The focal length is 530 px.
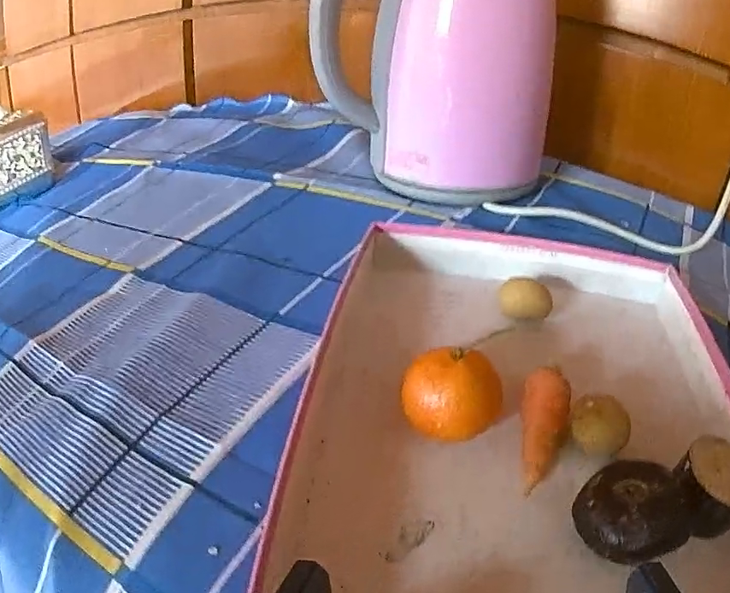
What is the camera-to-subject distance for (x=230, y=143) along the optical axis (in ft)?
1.861

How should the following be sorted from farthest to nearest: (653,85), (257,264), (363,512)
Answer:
(653,85) → (257,264) → (363,512)

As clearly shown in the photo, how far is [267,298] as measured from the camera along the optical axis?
30.6 cm

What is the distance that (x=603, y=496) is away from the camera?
0.516ft

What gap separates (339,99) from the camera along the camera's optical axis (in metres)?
0.390

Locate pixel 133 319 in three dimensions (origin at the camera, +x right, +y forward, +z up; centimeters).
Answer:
(-14.0, 29.7, -0.6)

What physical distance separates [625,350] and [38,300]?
0.385m

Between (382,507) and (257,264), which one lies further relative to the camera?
(257,264)

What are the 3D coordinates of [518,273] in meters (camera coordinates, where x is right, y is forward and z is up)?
(0.090, 0.305, 0.015)

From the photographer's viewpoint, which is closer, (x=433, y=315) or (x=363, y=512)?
(x=363, y=512)

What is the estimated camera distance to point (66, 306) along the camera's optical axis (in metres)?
0.316

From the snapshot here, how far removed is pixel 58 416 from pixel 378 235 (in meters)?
0.201

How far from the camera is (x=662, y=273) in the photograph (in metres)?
0.280

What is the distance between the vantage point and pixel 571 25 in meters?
0.460

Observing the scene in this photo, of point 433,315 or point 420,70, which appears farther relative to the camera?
point 420,70

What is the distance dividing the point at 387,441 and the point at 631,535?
0.337ft

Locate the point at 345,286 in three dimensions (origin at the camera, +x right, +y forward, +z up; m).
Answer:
(-0.009, 0.254, 0.005)

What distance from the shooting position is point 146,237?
0.389 m

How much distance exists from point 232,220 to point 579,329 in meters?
0.265

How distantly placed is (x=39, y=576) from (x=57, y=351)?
5.60 inches

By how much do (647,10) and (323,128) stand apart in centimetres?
36.1

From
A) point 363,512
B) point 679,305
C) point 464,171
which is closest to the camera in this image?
point 363,512

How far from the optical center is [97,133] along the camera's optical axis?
27.79 inches
